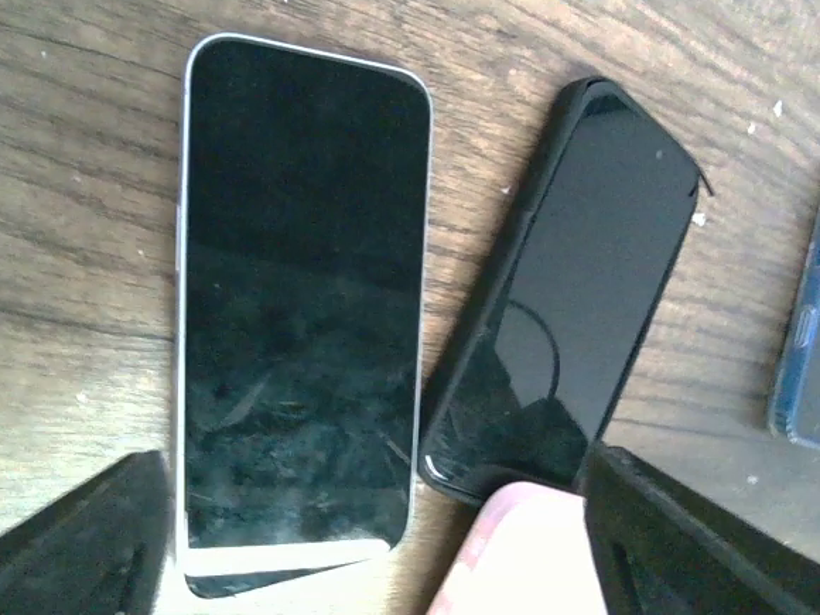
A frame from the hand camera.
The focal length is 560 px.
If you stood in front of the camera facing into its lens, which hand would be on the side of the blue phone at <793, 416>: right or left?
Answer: left
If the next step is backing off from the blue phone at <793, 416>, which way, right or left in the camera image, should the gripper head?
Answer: left
